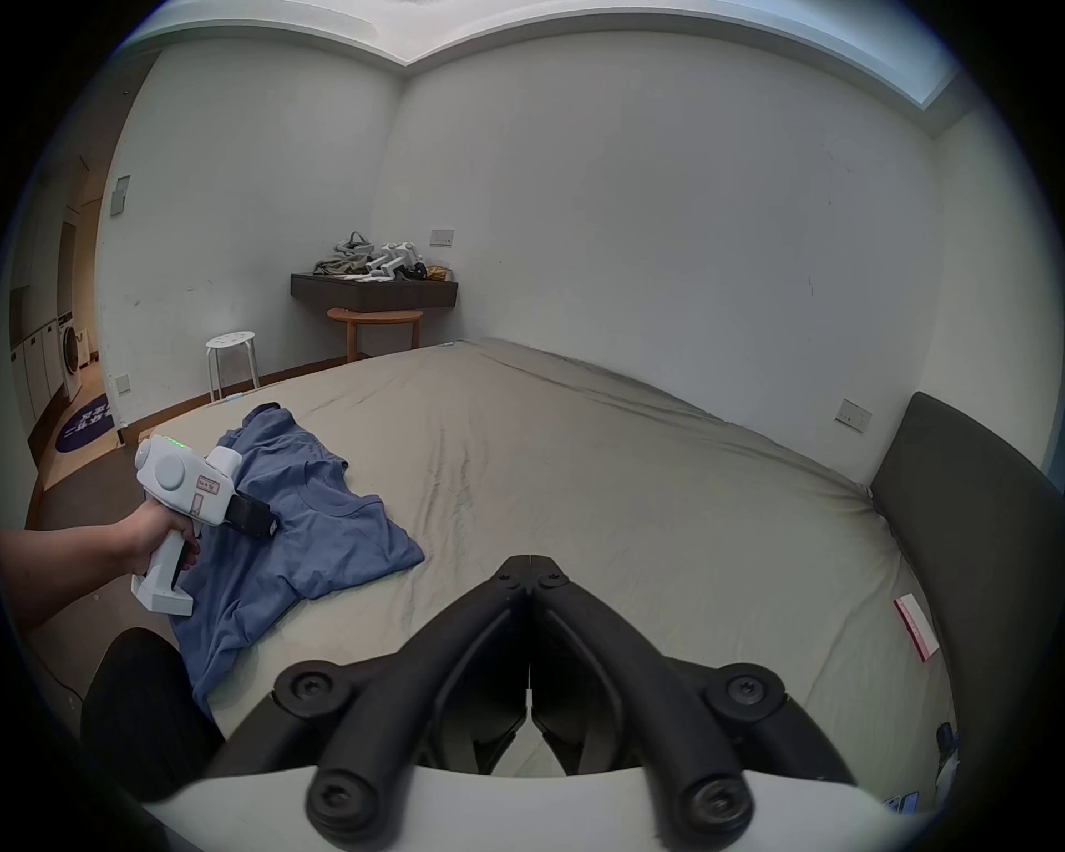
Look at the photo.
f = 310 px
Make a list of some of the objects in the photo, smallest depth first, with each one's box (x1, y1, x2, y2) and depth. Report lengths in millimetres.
1. wooden stool: [327, 307, 423, 363], 1071 mm
2. dark wooden desk: [290, 273, 457, 312], 1277 mm

